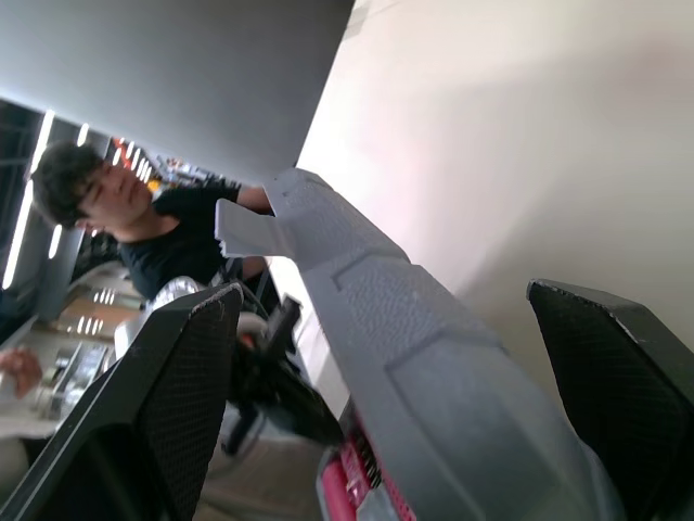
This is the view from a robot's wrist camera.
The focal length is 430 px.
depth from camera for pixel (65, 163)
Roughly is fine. 90 cm
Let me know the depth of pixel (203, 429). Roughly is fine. 7 cm
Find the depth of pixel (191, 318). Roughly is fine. 7 cm
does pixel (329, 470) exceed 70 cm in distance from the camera no
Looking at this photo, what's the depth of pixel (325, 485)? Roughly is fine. 30 cm
